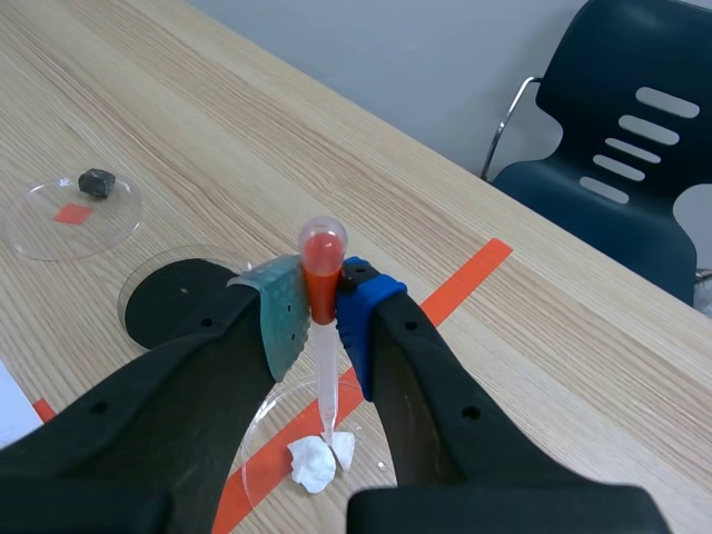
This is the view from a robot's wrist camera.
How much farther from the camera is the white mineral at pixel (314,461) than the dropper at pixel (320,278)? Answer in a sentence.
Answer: Compared with the dropper at pixel (320,278), the white mineral at pixel (314,461) is farther from the lens by 11.1 centimetres.
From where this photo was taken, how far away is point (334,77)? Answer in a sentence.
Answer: The estimated depth of point (334,77) from the camera is 101.2 centimetres.
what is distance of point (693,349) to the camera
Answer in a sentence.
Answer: Point (693,349) has a depth from the camera of 32.6 centimetres.
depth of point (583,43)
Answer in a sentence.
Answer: Measured from the camera, point (583,43) is 77.4 centimetres away.
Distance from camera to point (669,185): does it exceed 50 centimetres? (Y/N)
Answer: Y
